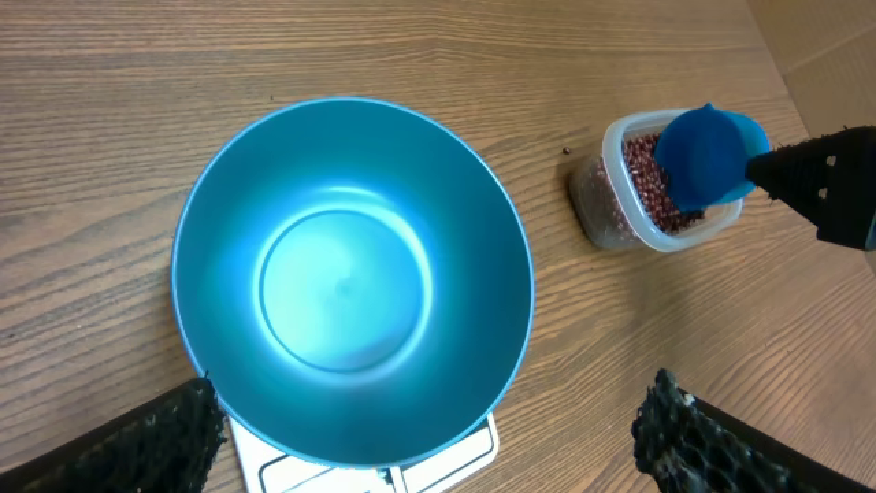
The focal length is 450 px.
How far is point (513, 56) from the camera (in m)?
0.43
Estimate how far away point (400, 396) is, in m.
0.24
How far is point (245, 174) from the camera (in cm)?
20.4
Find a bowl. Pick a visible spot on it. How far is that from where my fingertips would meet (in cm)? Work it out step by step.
Where the fingertips would meet: pixel (434, 405), depth ≈ 9.5 cm
Bowl: pixel (349, 280), depth ≈ 25.7 cm
Ahead = object depth - fingertip depth = 25.7 - 9.5 = 16.2 cm
Right of the fingertips ≈ -5.1 cm
Down from the fingertips ≈ -1.5 cm
Total distance = √(ahead² + right² + down²) = √(16.2² + (-5.1)² + (-1.5)²) = 17.0 cm
